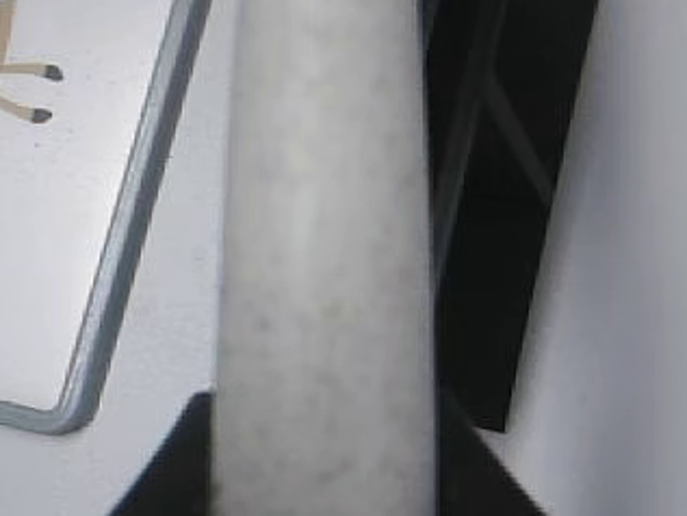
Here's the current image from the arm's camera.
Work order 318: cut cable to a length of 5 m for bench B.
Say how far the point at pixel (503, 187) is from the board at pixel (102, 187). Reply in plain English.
Going straight from the point at pixel (503, 187) to the board at pixel (102, 187) covers 135mm.
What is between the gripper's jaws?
Possibly a long pale grey bar; its contact with the jaws is unclear
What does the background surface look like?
It is a plain, pale white or light grey surface.
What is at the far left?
A white panel with a grey rounded frame
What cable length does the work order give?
The work order gives a cable length of 5 m.
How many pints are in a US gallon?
8 pints
